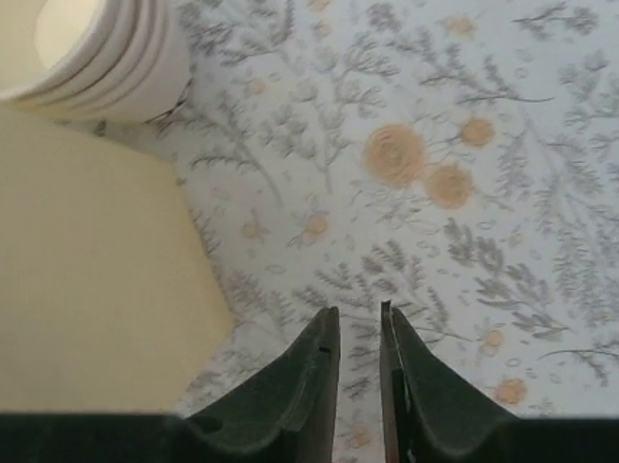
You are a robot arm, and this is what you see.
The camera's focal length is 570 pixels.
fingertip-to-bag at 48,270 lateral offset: 94 mm left
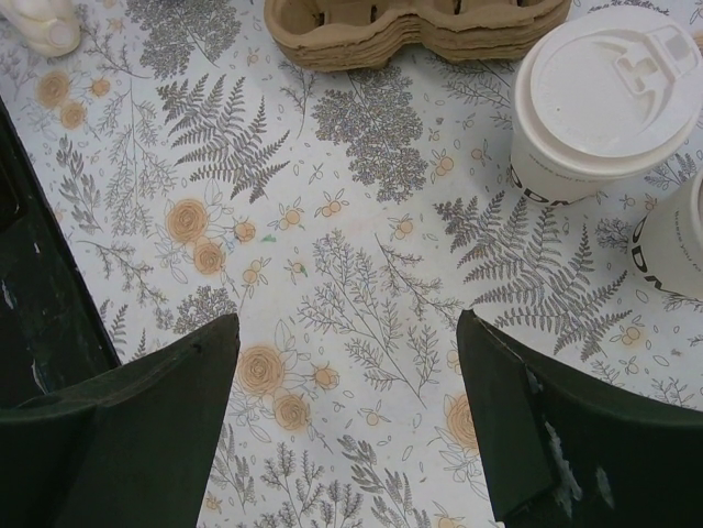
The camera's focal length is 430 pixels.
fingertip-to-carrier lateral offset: 47 mm right
